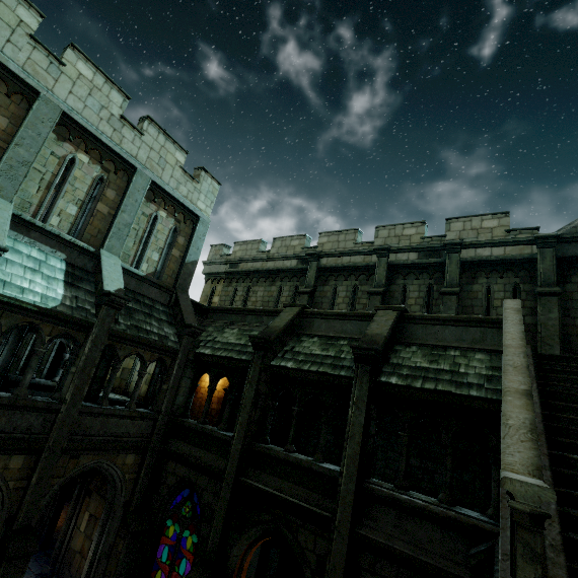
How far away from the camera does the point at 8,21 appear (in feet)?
29.2

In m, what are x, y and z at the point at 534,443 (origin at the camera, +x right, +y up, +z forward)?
(2.92, -1.84, 3.83)

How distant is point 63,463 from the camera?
8791 millimetres

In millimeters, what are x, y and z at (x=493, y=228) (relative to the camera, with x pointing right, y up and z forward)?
(7895, 2311, 12699)

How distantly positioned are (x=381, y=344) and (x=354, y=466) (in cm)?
308

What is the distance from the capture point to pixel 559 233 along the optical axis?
11.7 m

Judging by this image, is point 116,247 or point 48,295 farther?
point 116,247

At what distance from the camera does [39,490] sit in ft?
26.6

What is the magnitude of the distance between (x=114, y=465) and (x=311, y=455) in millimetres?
7020

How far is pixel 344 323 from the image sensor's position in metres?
11.1

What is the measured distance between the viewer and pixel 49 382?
1326cm

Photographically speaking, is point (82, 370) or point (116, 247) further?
point (116, 247)

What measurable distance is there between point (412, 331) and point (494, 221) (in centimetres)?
650

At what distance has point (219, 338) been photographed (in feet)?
41.4

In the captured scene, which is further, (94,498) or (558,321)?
(94,498)

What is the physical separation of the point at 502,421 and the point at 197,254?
1247cm

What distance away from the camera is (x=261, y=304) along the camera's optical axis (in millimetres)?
17593

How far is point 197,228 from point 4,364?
8903 mm

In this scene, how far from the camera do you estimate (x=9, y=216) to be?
8.47 meters

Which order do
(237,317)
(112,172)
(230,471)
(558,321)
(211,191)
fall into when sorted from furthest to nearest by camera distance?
1. (211,191)
2. (237,317)
3. (112,172)
4. (558,321)
5. (230,471)

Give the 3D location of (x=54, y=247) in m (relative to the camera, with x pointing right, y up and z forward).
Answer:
(-7.12, 1.23, 9.81)

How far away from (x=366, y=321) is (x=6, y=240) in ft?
34.7

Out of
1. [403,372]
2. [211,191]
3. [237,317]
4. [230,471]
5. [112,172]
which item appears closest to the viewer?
[403,372]
